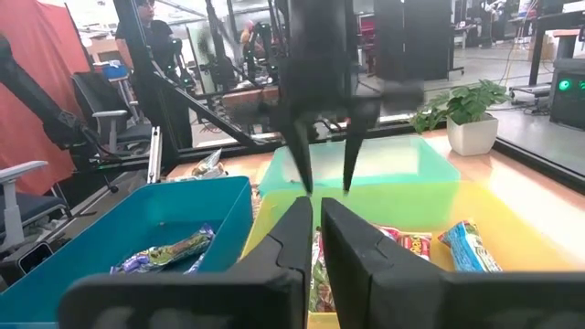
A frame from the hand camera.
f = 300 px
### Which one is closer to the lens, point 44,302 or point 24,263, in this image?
point 44,302

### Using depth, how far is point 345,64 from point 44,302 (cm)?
36.8

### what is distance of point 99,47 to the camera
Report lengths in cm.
320.7

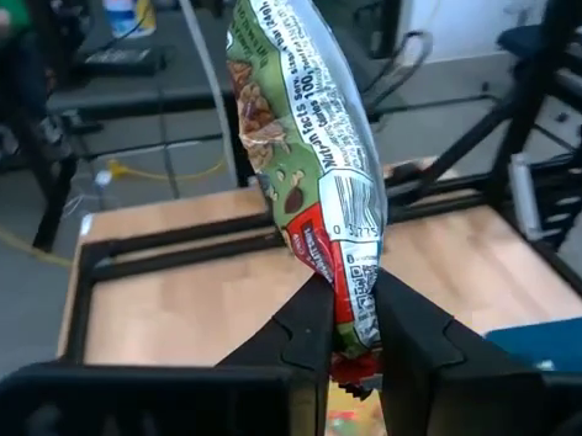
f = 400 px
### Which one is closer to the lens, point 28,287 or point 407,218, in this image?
point 407,218

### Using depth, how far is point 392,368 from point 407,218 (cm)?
71.8

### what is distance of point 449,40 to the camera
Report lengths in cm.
306.7

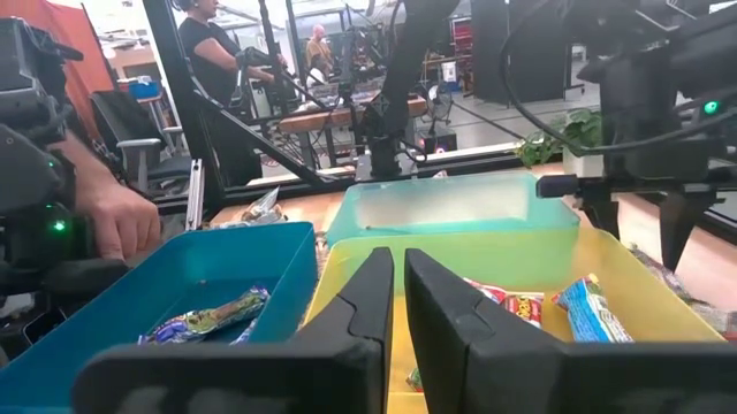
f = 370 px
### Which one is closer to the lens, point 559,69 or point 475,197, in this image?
point 475,197

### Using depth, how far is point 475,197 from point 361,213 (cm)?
16.7

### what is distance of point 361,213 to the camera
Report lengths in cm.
56.2

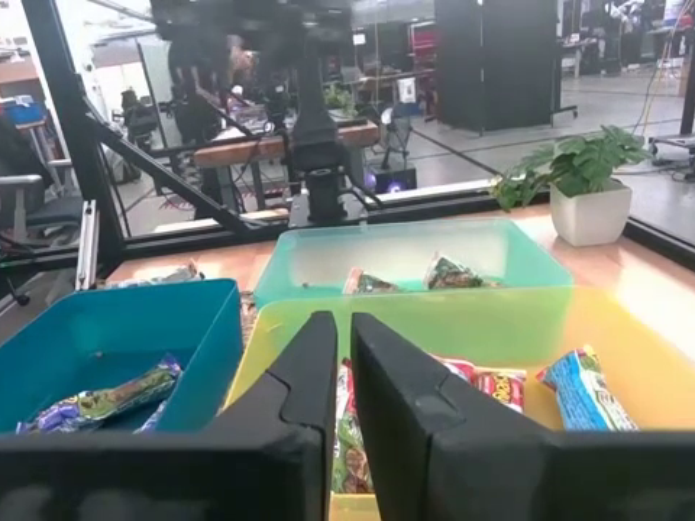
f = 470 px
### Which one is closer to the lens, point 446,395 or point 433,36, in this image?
point 446,395

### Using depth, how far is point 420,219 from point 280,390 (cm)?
71.3

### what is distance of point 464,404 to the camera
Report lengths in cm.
6.5

